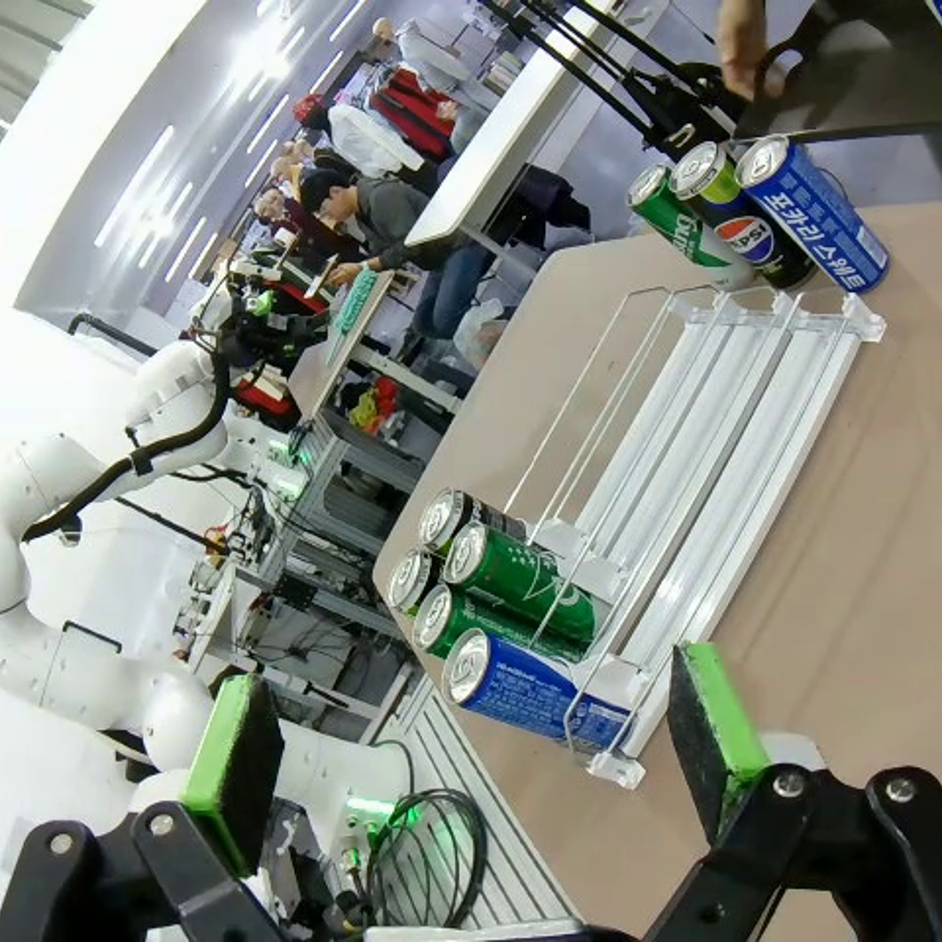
1. If this camera image were flipped horizontally once, which side of the green can seen at (491,564) would the blue can seen at (780,175) be on: right or left?
Left
2. To move the view from the green can seen at (491,564) over to the blue can seen at (780,175), should the camera pan left or right?
Right
